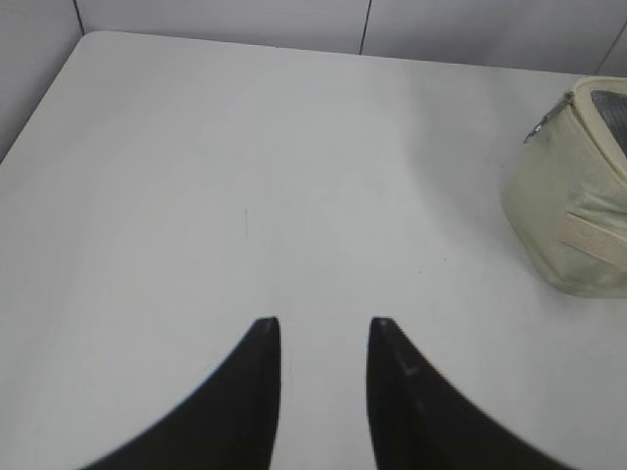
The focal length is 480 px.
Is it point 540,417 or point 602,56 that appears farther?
point 602,56

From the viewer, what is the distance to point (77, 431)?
0.999 feet

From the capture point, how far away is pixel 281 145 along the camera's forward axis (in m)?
0.50

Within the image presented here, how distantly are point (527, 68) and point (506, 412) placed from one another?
559mm

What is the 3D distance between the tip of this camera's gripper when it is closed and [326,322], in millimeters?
257

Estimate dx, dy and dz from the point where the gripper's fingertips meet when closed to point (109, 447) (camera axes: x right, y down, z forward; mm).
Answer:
(-131, 108, 181)

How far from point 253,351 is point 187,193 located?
366 mm

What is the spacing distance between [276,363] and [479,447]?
0.161 feet

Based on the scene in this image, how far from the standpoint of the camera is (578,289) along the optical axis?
1.349 feet

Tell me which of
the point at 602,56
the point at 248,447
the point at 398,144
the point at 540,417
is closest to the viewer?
the point at 248,447

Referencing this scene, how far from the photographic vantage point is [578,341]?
1.272 feet

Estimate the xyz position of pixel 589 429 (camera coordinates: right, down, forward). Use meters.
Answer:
(0.193, 0.147, 0.342)

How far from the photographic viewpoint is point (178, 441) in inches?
2.68

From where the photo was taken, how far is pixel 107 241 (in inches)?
15.73

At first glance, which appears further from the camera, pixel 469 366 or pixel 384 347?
pixel 469 366

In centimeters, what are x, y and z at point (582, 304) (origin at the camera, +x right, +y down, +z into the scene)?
(22.6, 7.0, 41.2)

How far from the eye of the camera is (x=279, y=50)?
2.027ft

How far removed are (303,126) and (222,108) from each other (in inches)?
3.60

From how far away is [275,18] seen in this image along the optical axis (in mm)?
633

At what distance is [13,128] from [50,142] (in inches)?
2.16

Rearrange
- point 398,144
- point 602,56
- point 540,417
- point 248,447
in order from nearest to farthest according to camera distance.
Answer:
1. point 248,447
2. point 540,417
3. point 398,144
4. point 602,56

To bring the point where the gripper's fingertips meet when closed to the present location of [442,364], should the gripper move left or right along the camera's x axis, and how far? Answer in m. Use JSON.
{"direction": "right", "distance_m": 0.092}

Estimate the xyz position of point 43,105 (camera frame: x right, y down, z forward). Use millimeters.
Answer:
(-281, -120, 500)

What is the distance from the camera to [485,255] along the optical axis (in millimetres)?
435

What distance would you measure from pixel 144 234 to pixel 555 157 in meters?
0.35

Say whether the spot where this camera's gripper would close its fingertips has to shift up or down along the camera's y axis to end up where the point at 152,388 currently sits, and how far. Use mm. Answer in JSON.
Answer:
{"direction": "down", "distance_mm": 80}

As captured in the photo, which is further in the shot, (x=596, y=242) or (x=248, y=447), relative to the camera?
(x=596, y=242)
